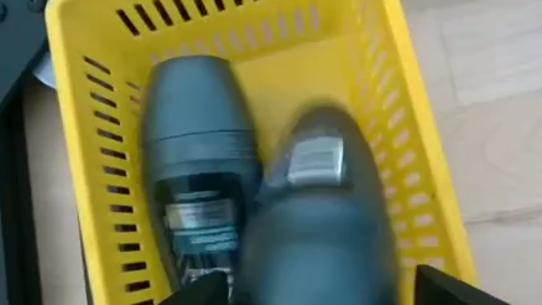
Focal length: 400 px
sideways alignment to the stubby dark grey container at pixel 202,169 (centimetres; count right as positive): -4
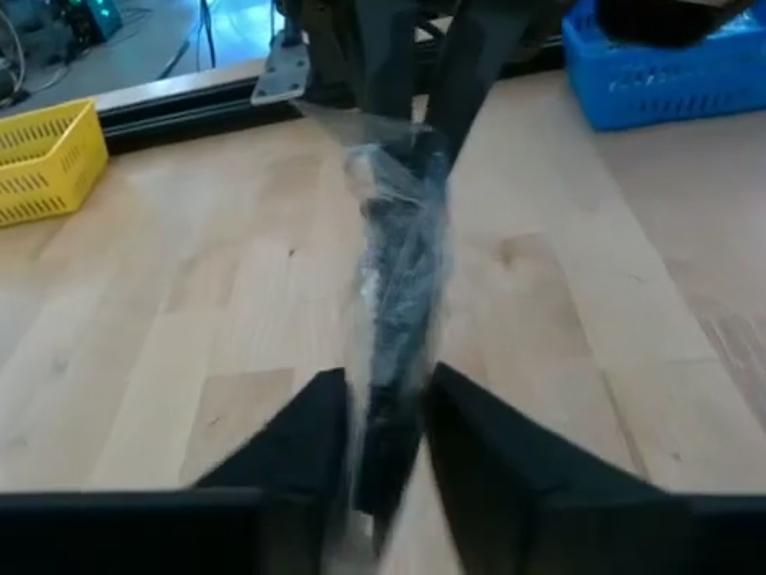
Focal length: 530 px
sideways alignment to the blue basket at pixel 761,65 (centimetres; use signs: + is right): 24
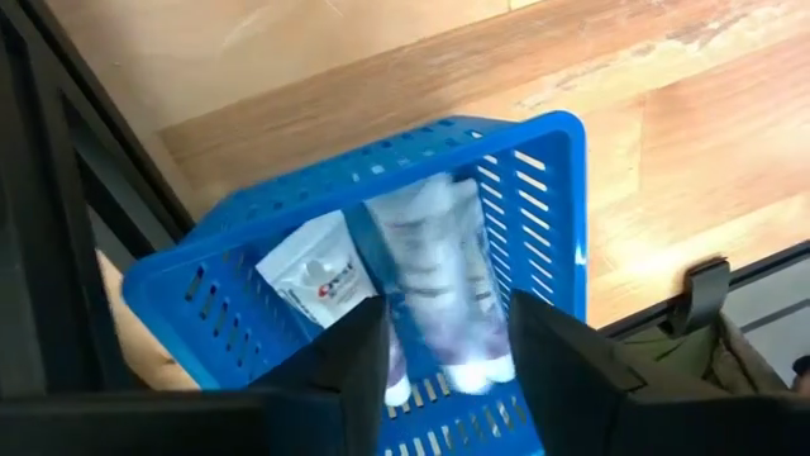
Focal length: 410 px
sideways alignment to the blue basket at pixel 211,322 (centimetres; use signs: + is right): -7
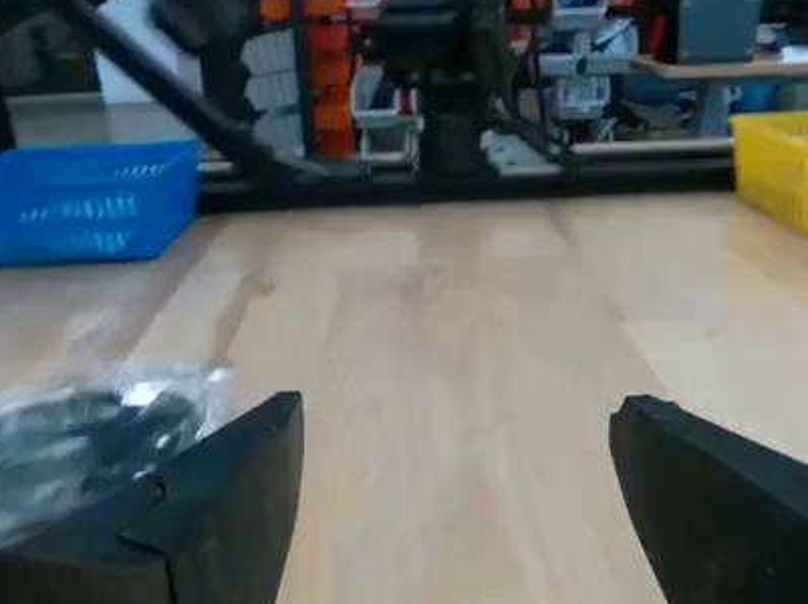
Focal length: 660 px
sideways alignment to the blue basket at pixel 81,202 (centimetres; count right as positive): -20
